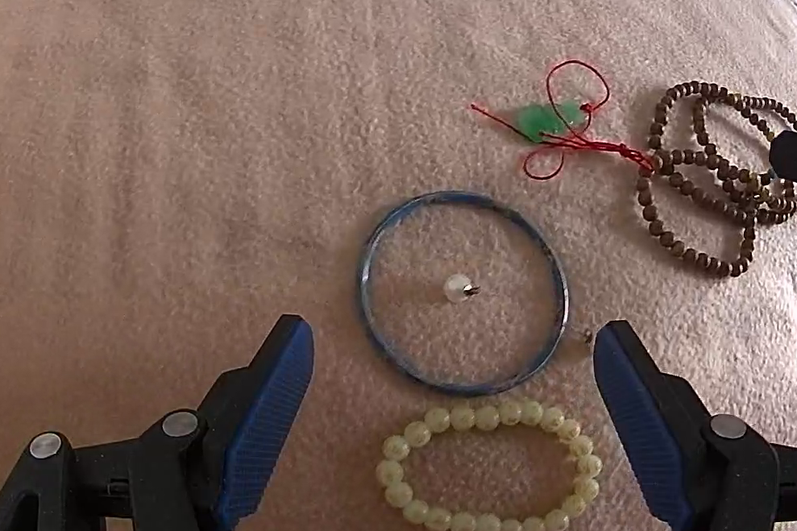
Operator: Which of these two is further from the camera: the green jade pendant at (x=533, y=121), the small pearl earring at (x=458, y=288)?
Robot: The green jade pendant
